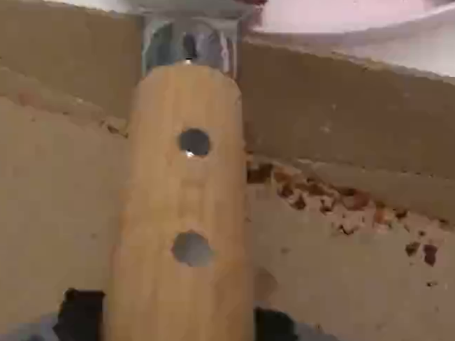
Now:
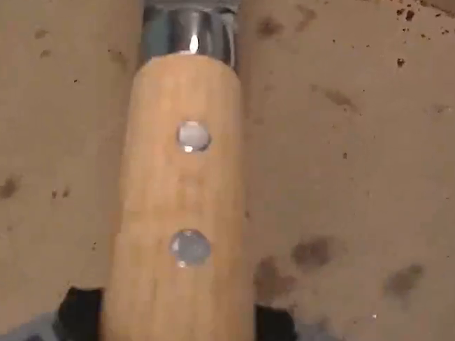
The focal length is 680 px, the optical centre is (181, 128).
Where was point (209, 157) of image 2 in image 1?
moved
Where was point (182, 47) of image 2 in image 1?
moved
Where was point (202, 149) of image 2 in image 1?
moved
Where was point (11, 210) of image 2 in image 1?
out of view
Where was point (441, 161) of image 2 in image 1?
out of view
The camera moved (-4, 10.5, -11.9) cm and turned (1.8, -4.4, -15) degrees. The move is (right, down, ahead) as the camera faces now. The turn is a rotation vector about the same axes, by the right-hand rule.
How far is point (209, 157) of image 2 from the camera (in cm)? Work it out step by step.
Same point in image 1: it moved, so can't triangulate
Depth by eye ≈ 13.8 cm
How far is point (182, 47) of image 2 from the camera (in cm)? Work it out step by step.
Same point in image 1: it moved, so can't triangulate
Depth by eye ≈ 16.0 cm
